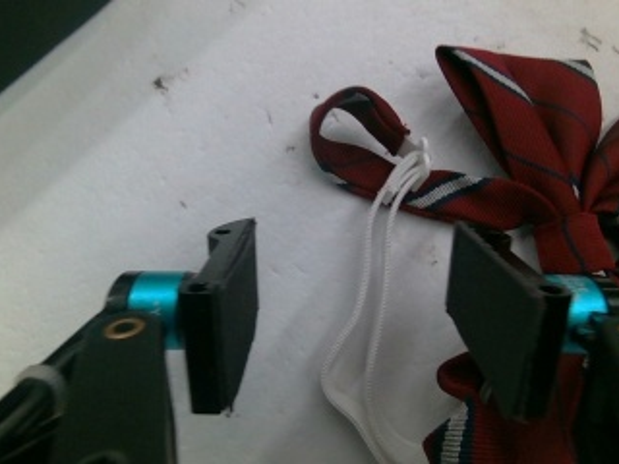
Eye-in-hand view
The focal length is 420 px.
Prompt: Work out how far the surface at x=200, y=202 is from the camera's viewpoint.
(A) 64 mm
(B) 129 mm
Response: B

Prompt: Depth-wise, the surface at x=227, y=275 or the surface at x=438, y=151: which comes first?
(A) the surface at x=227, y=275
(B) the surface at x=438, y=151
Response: A

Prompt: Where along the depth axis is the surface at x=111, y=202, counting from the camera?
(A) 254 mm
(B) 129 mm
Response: B

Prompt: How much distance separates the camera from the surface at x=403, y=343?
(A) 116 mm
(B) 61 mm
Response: A

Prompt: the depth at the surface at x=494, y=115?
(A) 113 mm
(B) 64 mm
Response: A

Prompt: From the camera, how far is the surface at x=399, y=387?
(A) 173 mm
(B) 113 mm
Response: B

